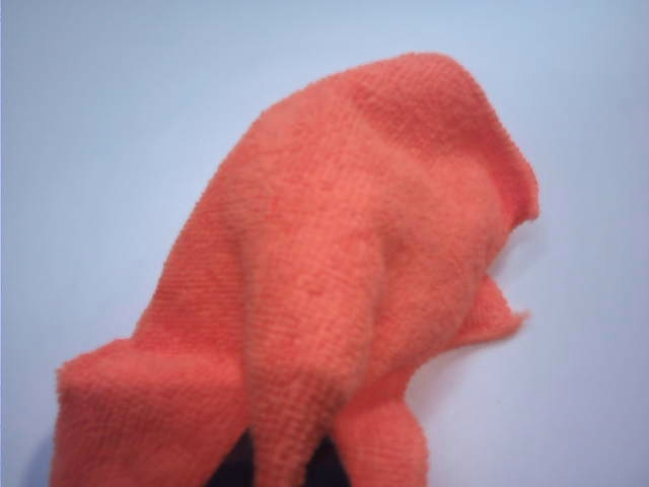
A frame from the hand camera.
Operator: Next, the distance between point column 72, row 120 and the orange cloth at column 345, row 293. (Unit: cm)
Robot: 16 centimetres.
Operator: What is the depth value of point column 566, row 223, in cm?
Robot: 17 centimetres.
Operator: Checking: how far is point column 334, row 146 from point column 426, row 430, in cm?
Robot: 10 centimetres.
